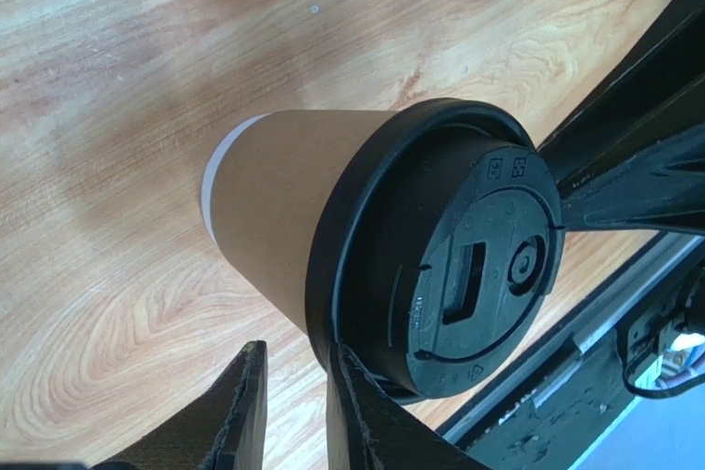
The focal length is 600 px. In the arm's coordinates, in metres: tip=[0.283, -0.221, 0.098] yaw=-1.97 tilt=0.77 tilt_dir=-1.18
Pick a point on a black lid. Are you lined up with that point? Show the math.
Black lid: at (437, 229)
Going straight down, the gripper lands at: (156, 261)
Gap right in the image ≈ 0.026 m
Gap up in the image ≈ 0.034 m
Image right, in the arm's axes = (cos(yaw), sin(yaw)) = (cos(-1.97), sin(-1.97)) = (-0.389, -0.921)
Image up, in the arm's axes = (-sin(yaw), cos(yaw)) = (0.921, -0.389)
Move = gap right × image right + gap up × image up = 0.026 × (-0.389, -0.921) + 0.034 × (0.921, -0.389) = (0.021, -0.037) m
New position = tip + move = (0.283, -0.221) + (0.021, -0.037) = (0.304, -0.258) m
Distance to move = √(0.021² + (-0.037)²) = 0.043 m
Lined up (within 0.02 m)? 0.043 ≥ 0.02, so no
